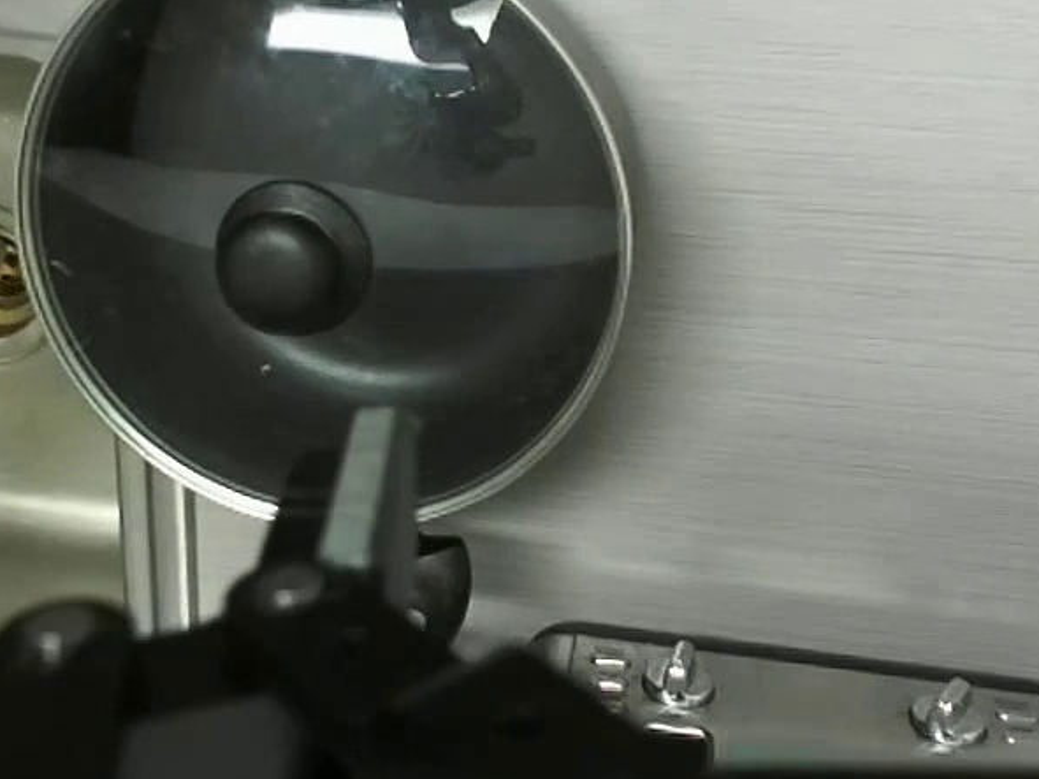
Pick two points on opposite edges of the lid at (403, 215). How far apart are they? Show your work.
True size ≈ 23.7 cm
Edges: (23, 208), (628, 220)
Size in pixels = √((628 − 23)² + (220 − 208)²) = 605 px
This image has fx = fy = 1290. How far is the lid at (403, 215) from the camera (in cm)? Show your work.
Distance = focal length × true size / size in pixels = 1290 × 23.7 / 605 = 50.5 cm
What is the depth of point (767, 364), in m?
0.60
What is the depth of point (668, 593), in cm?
64.9
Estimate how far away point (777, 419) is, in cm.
60.8
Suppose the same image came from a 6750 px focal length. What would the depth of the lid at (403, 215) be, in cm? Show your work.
Distance = focal length × true size / size in pixels = 6750 × 23.7 / 605 = 264.4 cm
